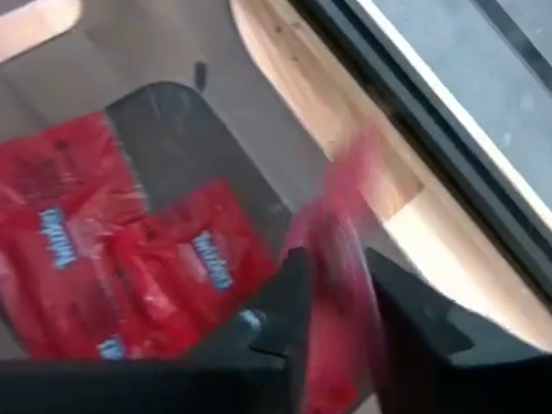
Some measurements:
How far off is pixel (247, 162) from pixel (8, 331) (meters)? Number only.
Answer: 0.117
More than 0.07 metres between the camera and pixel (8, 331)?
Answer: yes
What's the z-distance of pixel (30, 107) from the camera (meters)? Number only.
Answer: 0.196
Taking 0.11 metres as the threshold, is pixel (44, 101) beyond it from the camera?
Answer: yes
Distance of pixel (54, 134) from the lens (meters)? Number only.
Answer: 0.174
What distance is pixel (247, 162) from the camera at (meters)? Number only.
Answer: 0.203
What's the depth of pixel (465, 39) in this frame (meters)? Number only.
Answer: 1.311
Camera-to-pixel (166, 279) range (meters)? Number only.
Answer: 0.178
